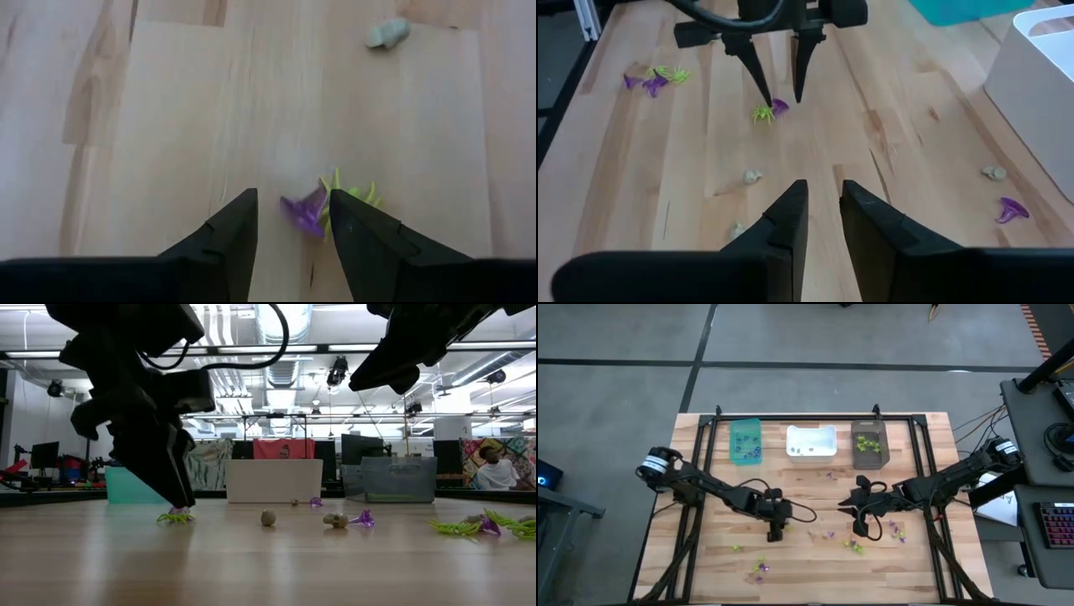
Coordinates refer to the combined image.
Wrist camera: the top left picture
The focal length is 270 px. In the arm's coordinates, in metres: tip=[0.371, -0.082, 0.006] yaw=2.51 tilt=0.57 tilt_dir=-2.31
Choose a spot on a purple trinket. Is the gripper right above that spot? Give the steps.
Purple trinket: pixel (305, 212)
Spot straight below the gripper: (292, 202)
Offset right in the picture ≈ 0.006 m
Offset up in the picture ≈ -0.005 m
Picture right, in the arm's axes = (cos(yaw), sin(yaw)) = (cos(2.51), sin(2.51)) = (-0.807, 0.590)
Picture up, in the arm's axes = (-sin(yaw), cos(yaw)) = (-0.590, -0.807)
Move = offset right × picture right + offset up × picture up = 0.006 × (-0.807, 0.590) + (-0.005) × (-0.590, -0.807) = (-0.002, 0.008) m
Target = tip + move = (0.371, -0.082) + (-0.002, 0.008) = (0.369, -0.074) m
Distance to move = √((-0.002)² + 0.008²) = 0.008 m
Lined up (within 0.02 m)? 0.008 < 0.02, so yes
